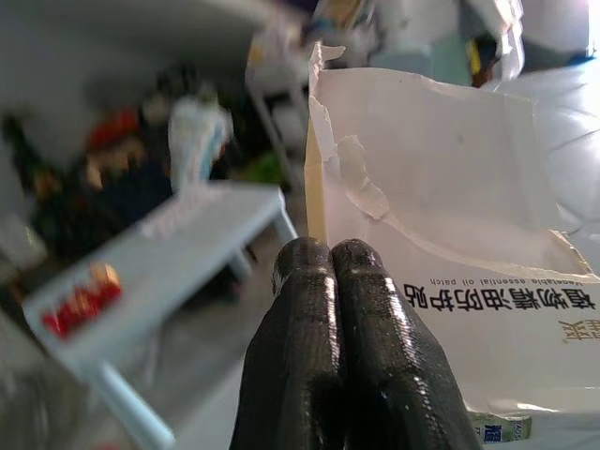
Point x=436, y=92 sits 0.166 m from the camera.
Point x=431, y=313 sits 0.110 m from the camera.
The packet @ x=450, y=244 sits 0.133 m from the camera.
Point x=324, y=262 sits 0.083 m from the camera.
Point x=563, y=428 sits 0.091 m from the camera.
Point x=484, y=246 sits 0.137 m from the camera.
